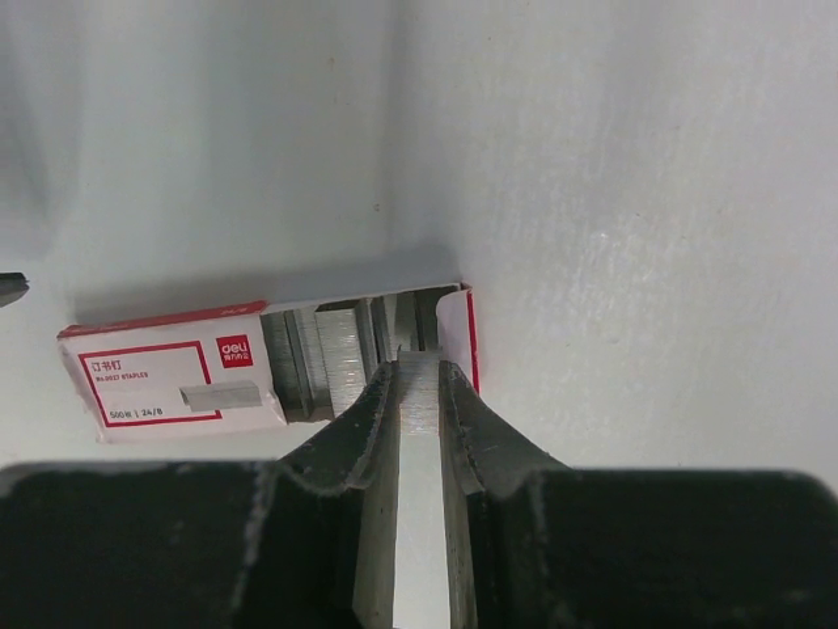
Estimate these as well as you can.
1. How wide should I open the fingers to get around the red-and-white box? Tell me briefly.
My estimate is 0.038 m.
